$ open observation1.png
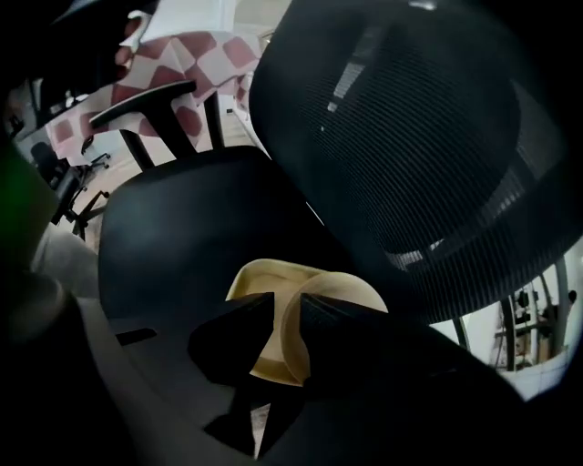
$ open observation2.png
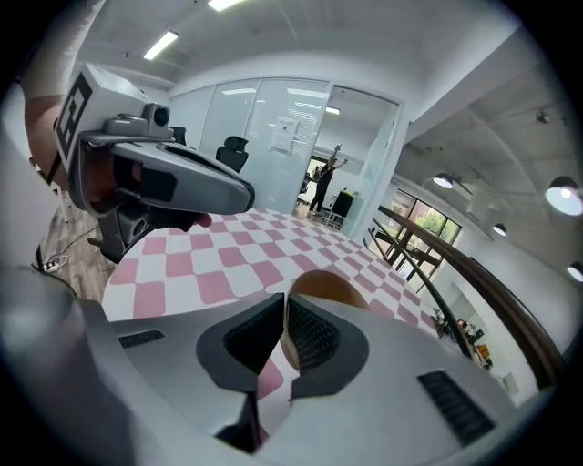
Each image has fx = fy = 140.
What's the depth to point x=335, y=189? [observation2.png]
404.5 cm
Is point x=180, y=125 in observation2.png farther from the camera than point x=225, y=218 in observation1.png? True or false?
true
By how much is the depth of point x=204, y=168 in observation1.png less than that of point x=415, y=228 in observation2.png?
54.8 cm
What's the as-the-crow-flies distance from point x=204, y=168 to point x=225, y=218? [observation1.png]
13.9 cm
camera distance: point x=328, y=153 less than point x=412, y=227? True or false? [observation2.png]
false
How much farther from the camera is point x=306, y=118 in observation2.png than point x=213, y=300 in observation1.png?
131.5 cm
